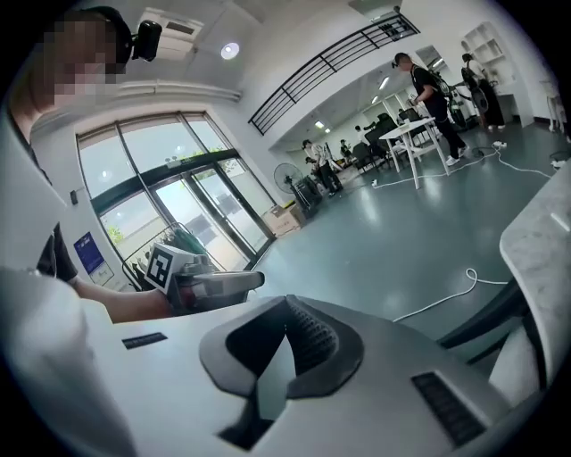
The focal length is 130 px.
How much distance separates the camera from point (291, 197)? Report lengths in meters.

3.92

Which is the more distant of point (302, 264) and point (363, 187)?

point (363, 187)

What's the distance to point (186, 238) from the camera position? Report lengths in meters.

1.44

